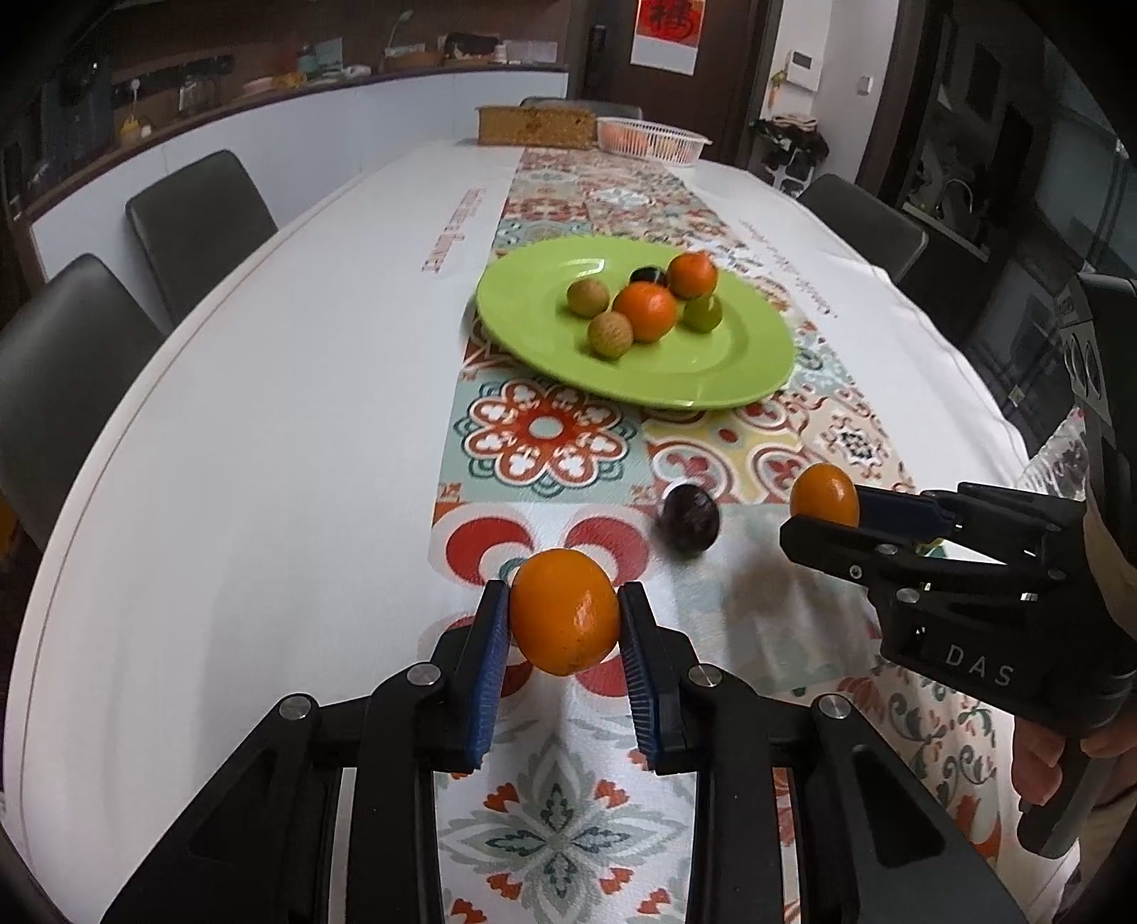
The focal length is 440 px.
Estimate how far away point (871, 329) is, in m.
0.358
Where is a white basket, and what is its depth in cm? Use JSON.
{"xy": [651, 139], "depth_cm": 70.5}
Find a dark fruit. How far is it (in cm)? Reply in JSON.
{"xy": [690, 517], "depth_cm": 17.0}
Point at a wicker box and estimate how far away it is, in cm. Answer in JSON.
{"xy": [537, 126], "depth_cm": 71.3}
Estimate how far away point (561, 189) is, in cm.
50.5
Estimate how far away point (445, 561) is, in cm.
17.1
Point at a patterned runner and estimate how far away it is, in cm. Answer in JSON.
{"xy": [548, 434], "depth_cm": 21.6}
